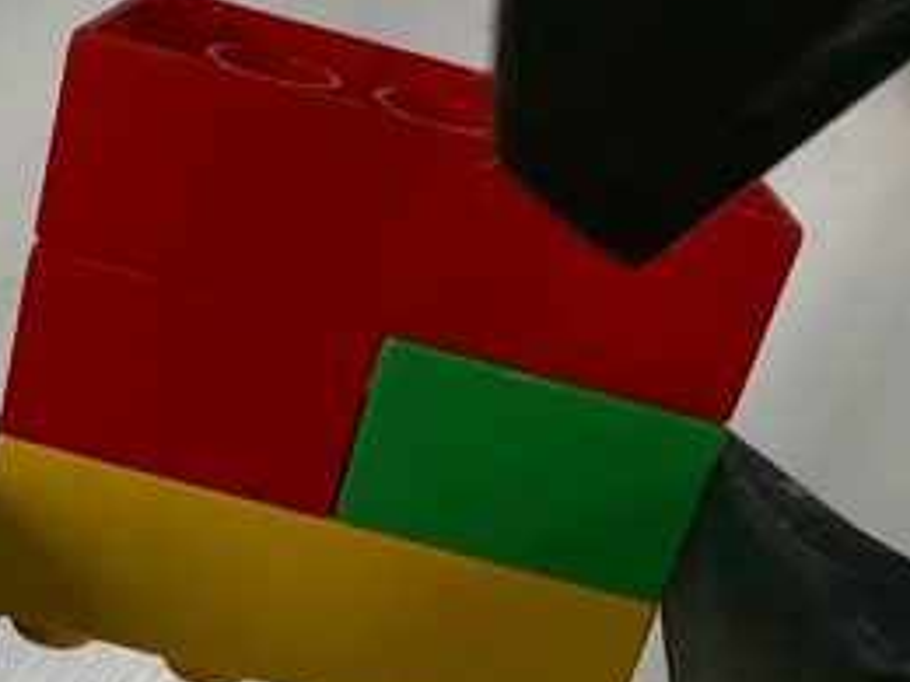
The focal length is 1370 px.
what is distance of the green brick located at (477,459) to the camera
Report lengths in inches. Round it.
5
